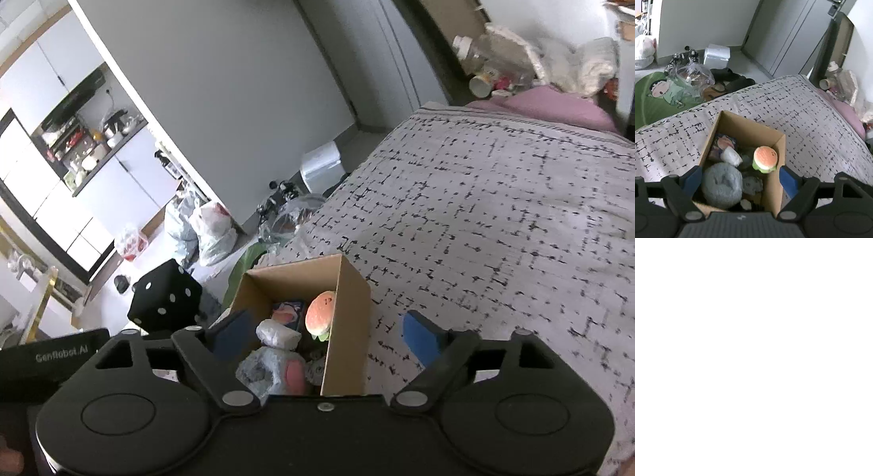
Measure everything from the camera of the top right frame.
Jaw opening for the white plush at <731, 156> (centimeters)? About 2.7 centimeters.
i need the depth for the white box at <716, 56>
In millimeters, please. About 1179 millimeters.
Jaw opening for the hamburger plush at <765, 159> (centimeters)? About 5.0 centimeters.
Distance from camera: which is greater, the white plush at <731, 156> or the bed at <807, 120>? The bed.
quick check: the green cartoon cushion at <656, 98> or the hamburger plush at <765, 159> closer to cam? The hamburger plush.
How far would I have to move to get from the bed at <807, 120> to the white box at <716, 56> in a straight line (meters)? About 0.947 meters.
